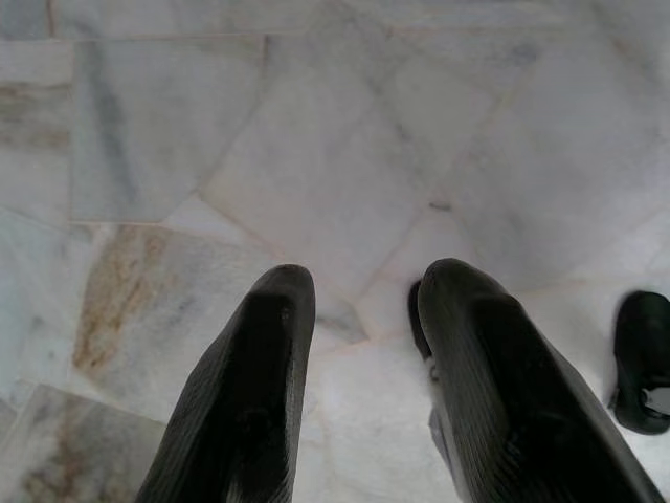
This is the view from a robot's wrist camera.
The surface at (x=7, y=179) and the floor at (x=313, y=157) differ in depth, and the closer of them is the floor at (x=313, y=157).
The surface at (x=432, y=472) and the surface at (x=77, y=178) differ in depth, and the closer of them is the surface at (x=432, y=472).
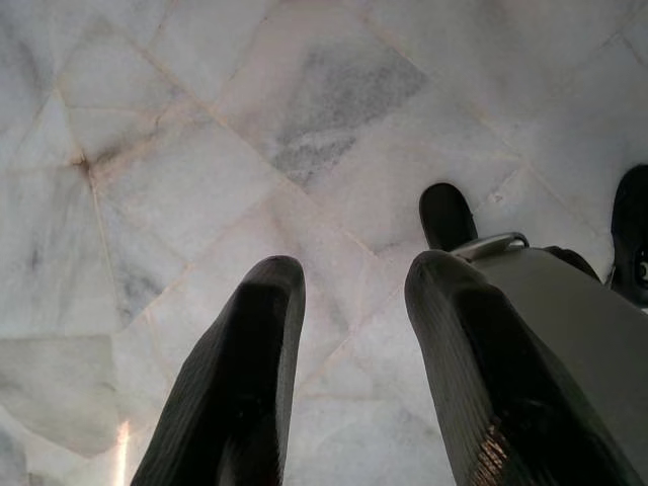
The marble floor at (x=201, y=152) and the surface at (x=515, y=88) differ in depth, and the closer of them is the surface at (x=515, y=88).
